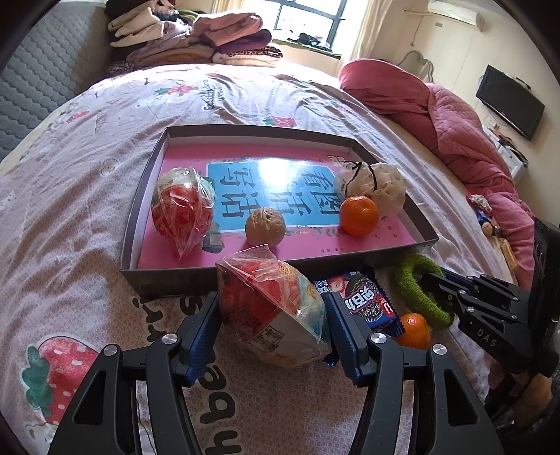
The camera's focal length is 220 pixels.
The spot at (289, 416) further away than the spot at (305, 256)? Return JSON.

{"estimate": false}

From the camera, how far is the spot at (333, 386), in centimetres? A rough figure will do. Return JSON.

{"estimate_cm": 12}

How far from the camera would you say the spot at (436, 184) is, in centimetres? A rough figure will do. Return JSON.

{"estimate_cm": 36}

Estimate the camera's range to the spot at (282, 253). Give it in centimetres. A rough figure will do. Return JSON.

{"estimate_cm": 18}

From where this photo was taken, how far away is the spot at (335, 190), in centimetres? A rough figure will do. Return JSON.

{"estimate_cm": 26}

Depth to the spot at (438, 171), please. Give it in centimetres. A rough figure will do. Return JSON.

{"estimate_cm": 48}

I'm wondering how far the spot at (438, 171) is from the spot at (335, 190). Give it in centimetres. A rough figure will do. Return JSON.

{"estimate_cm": 48}

